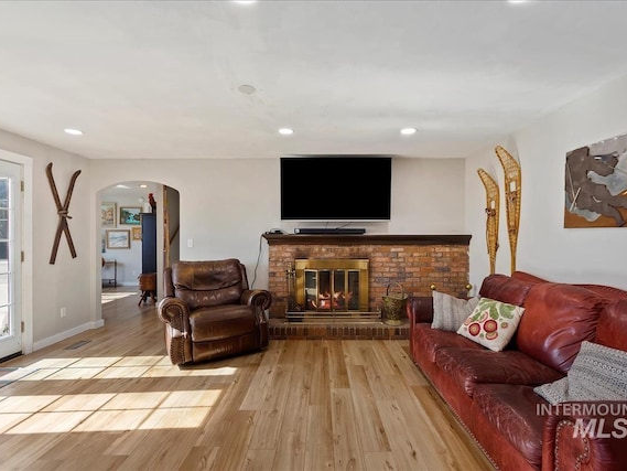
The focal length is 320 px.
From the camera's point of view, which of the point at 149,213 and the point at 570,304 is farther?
the point at 149,213

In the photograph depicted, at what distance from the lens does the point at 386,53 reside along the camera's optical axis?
1841 millimetres

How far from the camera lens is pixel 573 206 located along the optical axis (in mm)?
2425

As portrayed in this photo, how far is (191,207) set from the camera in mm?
4518

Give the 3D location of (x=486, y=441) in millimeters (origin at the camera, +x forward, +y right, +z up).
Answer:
(1713, 928, -1104)

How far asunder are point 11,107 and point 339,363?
142 inches

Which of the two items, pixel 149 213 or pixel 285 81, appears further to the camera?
pixel 149 213

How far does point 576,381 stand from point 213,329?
9.32 feet

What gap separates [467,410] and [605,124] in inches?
83.9

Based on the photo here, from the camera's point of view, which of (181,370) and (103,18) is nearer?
(103,18)

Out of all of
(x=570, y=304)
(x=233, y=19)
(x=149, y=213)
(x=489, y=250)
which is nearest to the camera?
(x=233, y=19)

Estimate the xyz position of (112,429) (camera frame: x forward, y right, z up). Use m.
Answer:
(2.14, -1.31, -1.27)

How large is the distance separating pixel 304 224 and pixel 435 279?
1.95m

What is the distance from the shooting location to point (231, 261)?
4.06 meters

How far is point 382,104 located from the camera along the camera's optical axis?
8.40ft

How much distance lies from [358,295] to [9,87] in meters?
3.91

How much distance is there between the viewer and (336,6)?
1467 mm

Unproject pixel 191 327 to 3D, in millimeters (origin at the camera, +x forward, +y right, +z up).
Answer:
(3211, -1204, -903)

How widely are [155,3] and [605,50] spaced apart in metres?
2.38

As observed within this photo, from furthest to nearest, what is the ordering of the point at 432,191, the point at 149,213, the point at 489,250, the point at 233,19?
1. the point at 149,213
2. the point at 432,191
3. the point at 489,250
4. the point at 233,19

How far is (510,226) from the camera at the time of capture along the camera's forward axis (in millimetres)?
3253

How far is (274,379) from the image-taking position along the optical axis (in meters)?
2.84

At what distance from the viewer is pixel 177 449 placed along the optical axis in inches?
76.4
